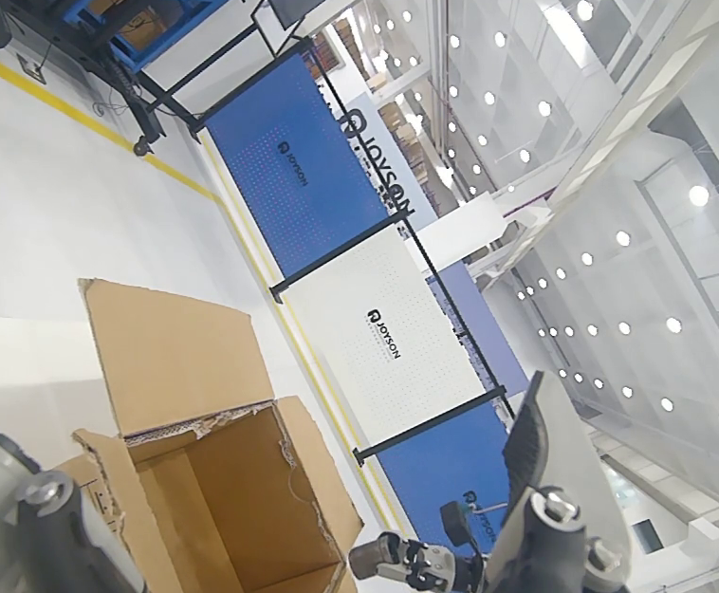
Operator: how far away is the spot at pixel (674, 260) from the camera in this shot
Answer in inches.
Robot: 229.6 in from the camera.
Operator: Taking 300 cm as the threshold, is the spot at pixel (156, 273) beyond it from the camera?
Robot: nope
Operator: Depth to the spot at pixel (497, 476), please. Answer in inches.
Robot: About 123.3 in from the camera.
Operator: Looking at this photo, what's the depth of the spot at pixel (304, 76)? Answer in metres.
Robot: 3.485 m.
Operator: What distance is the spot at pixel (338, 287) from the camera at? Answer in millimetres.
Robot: It's about 3400 mm away.
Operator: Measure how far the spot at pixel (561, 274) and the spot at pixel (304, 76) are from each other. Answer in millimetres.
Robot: It comes to 5716 mm.
